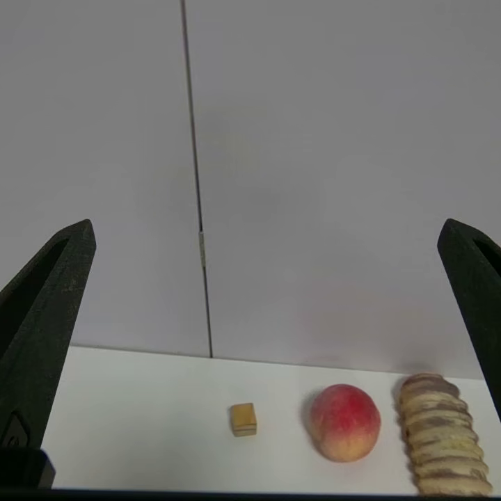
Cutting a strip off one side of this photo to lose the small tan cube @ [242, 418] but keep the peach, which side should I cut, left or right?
Left
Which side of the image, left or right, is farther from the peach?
Left
